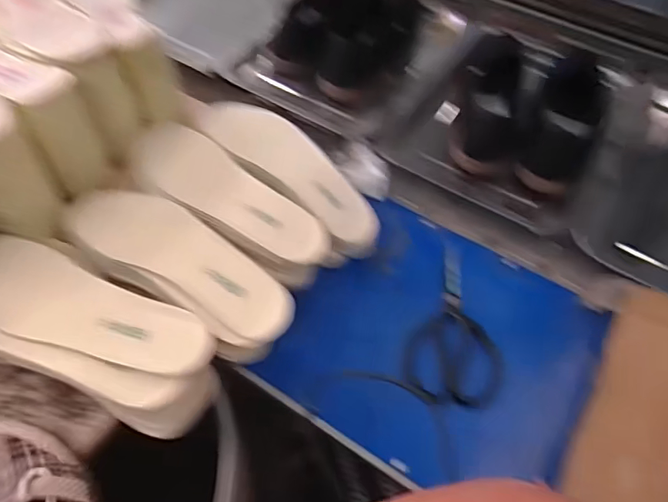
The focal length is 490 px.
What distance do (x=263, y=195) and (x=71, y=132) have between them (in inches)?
8.42

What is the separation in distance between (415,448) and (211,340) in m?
0.234

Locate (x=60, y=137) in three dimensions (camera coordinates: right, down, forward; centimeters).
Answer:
(-28.7, -11.9, 51.9)

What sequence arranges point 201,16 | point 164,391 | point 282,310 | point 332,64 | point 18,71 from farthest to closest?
1. point 201,16
2. point 332,64
3. point 18,71
4. point 282,310
5. point 164,391

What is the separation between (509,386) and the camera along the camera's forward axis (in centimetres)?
53.0

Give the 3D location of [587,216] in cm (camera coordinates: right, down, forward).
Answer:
(30.5, -4.1, 59.5)

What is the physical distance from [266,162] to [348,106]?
16.5cm

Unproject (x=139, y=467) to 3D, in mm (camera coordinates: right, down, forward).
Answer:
(-307, 342, 781)

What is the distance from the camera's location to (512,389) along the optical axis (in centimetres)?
52.8

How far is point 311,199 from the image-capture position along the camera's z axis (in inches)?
23.50

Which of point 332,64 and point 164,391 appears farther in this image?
point 332,64

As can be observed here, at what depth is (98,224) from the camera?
20.23 inches

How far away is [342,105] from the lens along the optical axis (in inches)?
27.79

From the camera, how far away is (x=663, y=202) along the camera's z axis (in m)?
0.916

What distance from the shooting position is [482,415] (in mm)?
520

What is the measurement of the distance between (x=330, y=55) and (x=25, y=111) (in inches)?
14.88

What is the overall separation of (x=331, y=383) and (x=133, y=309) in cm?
21.6

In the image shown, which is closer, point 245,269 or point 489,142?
point 245,269

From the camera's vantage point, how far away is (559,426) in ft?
1.661

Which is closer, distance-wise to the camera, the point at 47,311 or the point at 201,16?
the point at 47,311

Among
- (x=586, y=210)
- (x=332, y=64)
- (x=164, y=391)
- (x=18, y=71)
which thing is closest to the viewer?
(x=164, y=391)

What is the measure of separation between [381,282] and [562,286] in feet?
0.694

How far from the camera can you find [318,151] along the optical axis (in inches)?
23.97
